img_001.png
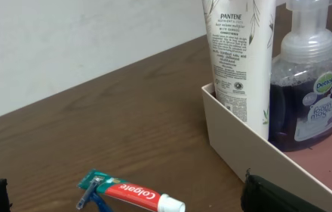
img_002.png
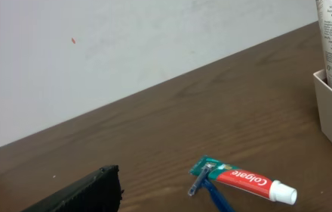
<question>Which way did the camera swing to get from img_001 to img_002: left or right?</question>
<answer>left</answer>
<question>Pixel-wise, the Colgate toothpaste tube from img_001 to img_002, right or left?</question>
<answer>right</answer>
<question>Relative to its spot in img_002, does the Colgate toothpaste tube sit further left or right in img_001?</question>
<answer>left</answer>
